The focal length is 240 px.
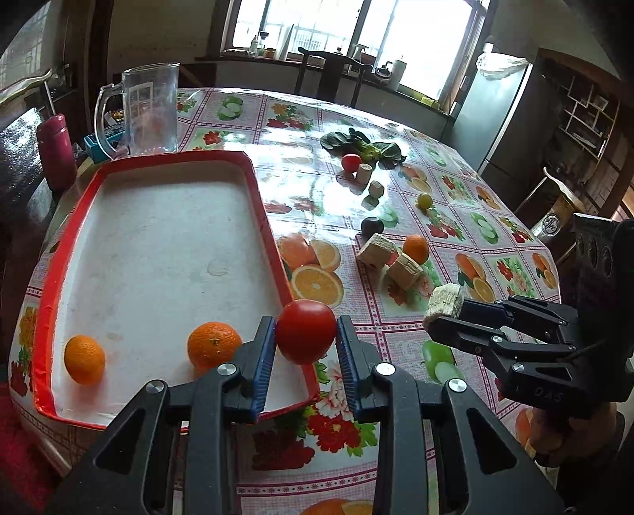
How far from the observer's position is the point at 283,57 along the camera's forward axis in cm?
117.7

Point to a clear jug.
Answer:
(148, 111)

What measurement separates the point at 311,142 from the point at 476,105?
5.507 feet

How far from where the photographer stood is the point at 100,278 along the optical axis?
16.2 centimetres

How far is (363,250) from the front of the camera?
23.4cm

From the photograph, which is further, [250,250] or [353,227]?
[353,227]

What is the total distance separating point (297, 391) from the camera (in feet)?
0.498

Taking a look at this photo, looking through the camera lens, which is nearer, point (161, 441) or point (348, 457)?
point (161, 441)

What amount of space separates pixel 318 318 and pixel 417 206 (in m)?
0.335

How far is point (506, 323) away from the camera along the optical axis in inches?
5.33

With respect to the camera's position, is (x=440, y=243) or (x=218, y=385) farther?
(x=440, y=243)

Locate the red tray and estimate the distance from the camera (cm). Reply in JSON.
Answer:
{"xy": [166, 161], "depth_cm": 26.3}

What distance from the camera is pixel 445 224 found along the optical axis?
1.176 feet

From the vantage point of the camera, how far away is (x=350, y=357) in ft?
0.290

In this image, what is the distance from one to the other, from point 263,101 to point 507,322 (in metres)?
0.546

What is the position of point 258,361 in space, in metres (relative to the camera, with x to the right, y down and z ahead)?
(-0.018, 0.038, 0.085)

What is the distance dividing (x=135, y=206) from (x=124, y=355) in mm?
171

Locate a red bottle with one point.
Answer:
[55, 152]

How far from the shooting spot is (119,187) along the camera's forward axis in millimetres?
235

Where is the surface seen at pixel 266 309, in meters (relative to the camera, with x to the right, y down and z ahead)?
(-0.030, 0.039, 0.189)
